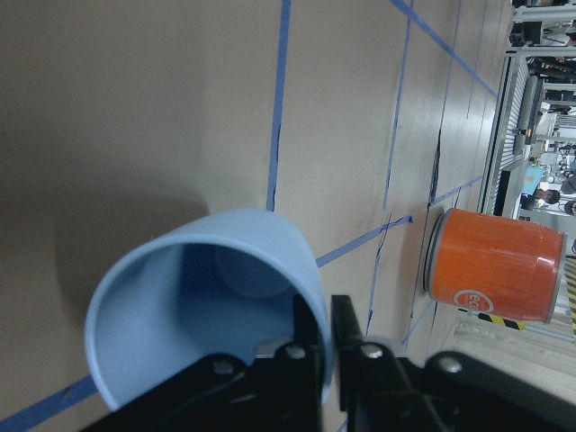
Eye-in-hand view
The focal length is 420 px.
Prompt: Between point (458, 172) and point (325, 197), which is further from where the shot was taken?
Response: point (458, 172)

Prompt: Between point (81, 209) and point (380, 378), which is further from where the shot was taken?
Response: point (81, 209)

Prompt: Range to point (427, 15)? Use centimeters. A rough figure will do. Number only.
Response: 49

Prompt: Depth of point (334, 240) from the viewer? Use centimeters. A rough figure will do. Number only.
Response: 37

